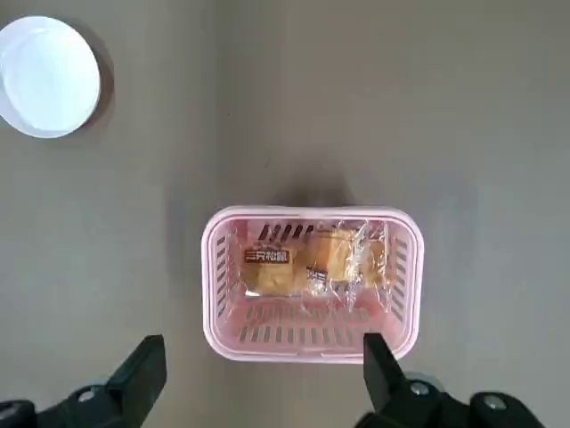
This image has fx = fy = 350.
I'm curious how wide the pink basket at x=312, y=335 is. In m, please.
I'd estimate 0.280 m.

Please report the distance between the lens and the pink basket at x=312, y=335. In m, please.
About 0.498 m from the camera.

